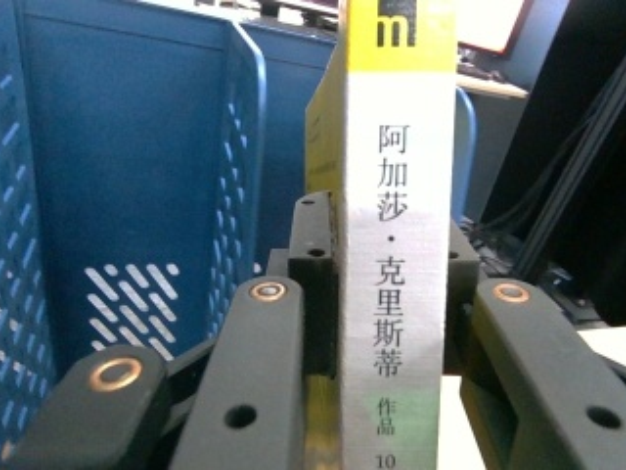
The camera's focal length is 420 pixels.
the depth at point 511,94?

about 143.6 centimetres

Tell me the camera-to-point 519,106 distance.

about 151.3 centimetres

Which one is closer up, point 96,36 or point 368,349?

point 368,349

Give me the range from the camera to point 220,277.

about 21.0 centimetres

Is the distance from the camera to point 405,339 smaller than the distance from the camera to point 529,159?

yes

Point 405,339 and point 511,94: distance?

about 160.4 centimetres

